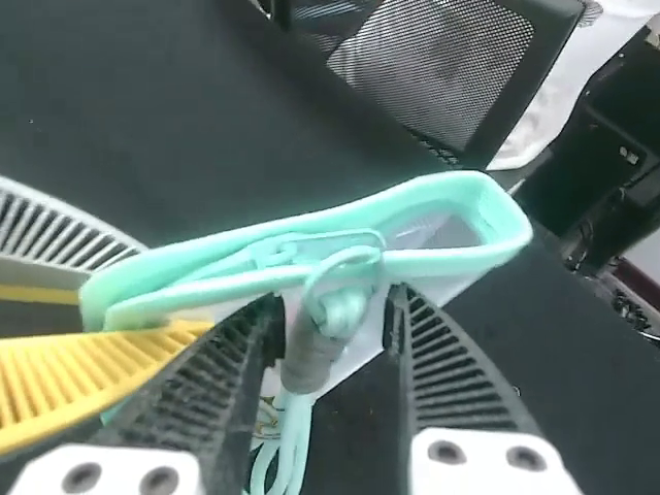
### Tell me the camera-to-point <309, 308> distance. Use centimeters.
About 12.4cm from the camera.

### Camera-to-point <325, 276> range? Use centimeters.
Maybe 12.5cm.

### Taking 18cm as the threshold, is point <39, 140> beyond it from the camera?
yes

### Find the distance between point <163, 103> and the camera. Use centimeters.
It's about 44.9cm away.

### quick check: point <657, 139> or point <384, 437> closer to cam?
Point <384, 437> is closer to the camera.

